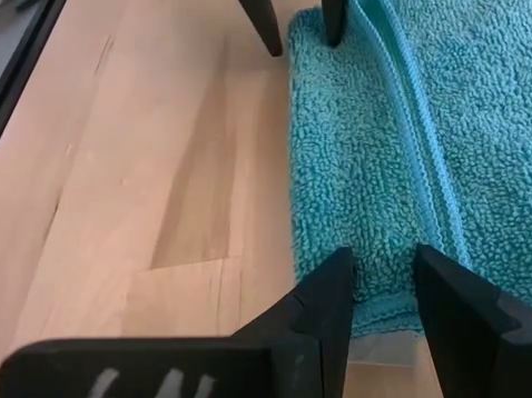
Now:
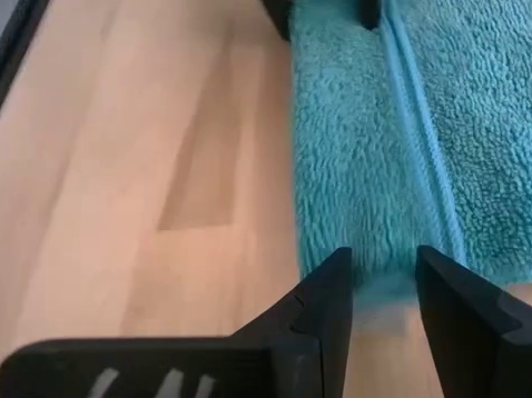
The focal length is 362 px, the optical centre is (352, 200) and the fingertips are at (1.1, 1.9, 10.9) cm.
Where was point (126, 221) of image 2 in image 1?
[115, 259]
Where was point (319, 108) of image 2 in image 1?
[318, 125]
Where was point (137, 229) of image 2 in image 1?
[130, 266]
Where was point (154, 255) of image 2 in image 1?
[145, 296]
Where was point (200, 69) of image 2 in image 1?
[197, 93]
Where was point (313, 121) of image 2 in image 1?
[311, 138]
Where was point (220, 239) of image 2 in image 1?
[217, 273]
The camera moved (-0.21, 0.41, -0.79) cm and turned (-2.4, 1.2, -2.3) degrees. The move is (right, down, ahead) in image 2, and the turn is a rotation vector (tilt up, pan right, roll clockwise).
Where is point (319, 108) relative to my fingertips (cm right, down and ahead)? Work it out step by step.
Match in image 1: (318, 125)
Lens distortion: small
With the camera's turn undone = (318, 125) rotated by (2.4, -1.2, 2.3) degrees = (313, 107)
Parallax in x = 313 - 319 = -6 px, too small to triangulate
Depth ≈ 13.9 cm
Right of the camera = (x - centre x) * depth / focal length = (319 - 352) * 13.9 / 362 = -1.3 cm
Down from the camera = (y - centre y) * depth / focal length = (108 - 200) * 13.9 / 362 = -3.5 cm
From the fingertips = (right, down, depth) - fingertips = (-1.3, -3.5, 13.9) - (1.1, 1.9, 10.9) = (-2.4, -5.4, 3.0) cm
Would closing now pinch that exact spot? no
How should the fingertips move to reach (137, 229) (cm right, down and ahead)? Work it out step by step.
Match in image 1: (130, 266)
Lens distortion: small
With the camera's turn undone = (130, 266) rotated by (2.4, -1.2, 2.3) degrees = (119, 242)
Parallax in x = 119 - 137 = -18 px
Pixels from centre = 119 - 352 = -233 px
Depth = (focal length * move right - pixels from centre * move ahead) / parallax = (362 * (-0.21) - (-233) * (-0.79)) / (-18) = (-76.02 - 184.07) / (-18) = -260.09 / (-18) = 14.4 cm
Right of the camera ≈ -8.7 cm
Down from the camera ≈ 1.2 cm
From the fingertips = (right, down, depth) - fingertips = (-8.7, 1.2, 14.4) - (1.1, 1.9, 10.9) = (-9.8, -0.7, 3.5) cm
Would closing now pinch that exact spot? no
